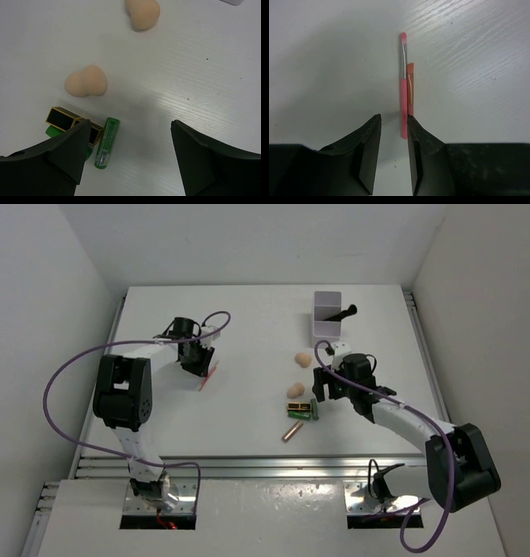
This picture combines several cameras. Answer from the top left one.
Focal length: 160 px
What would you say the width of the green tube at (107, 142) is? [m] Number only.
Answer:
0.017
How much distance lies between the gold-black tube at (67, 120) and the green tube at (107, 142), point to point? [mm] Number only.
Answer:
60
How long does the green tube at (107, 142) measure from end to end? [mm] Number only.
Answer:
68
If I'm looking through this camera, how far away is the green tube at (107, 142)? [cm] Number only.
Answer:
20.9
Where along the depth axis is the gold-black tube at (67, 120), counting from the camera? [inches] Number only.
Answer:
8.2
